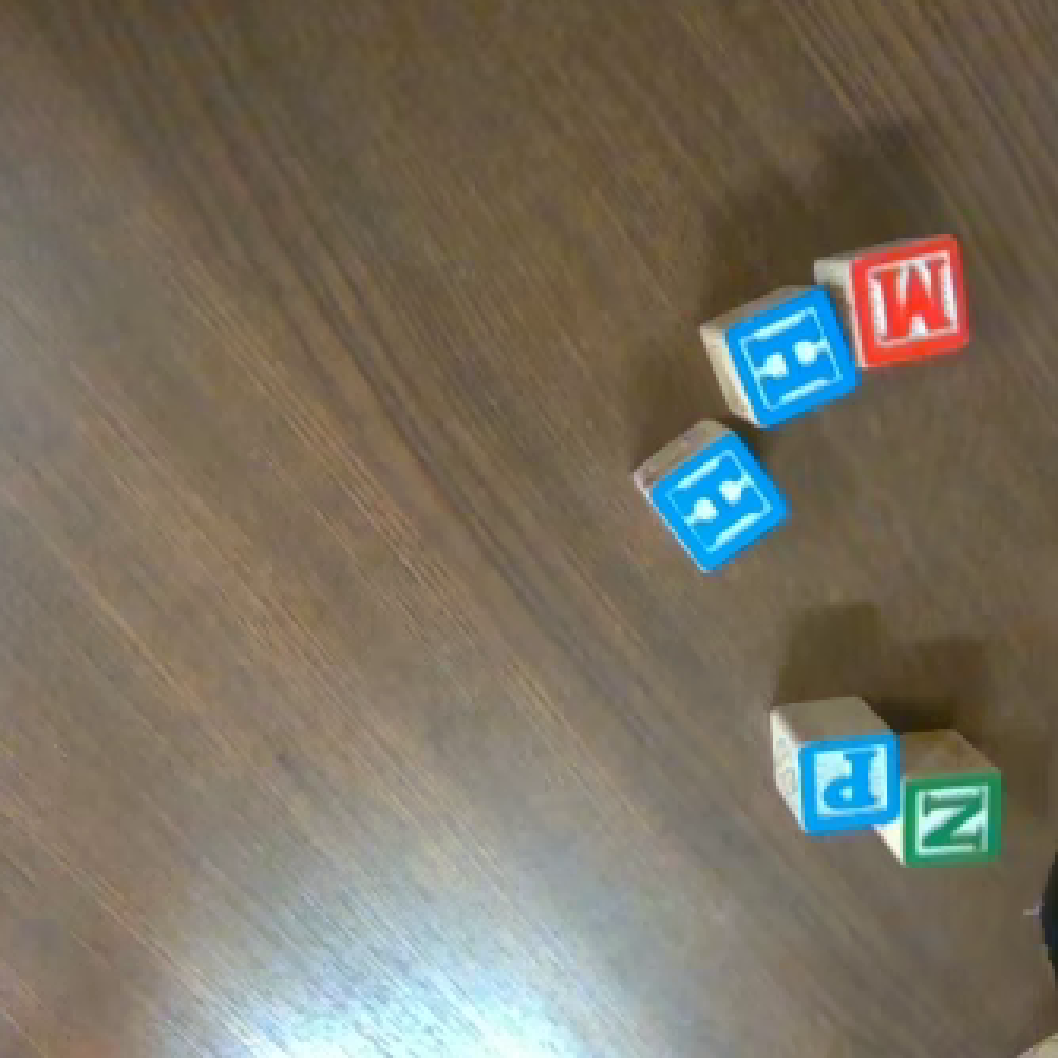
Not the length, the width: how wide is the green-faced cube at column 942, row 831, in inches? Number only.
1.2
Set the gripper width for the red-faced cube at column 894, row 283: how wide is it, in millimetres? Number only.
33
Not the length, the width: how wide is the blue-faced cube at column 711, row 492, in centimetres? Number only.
3.0
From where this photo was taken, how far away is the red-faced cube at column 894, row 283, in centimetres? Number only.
27.6
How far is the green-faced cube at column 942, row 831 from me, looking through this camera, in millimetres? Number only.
314
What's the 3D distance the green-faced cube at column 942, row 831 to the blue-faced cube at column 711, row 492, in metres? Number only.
0.131
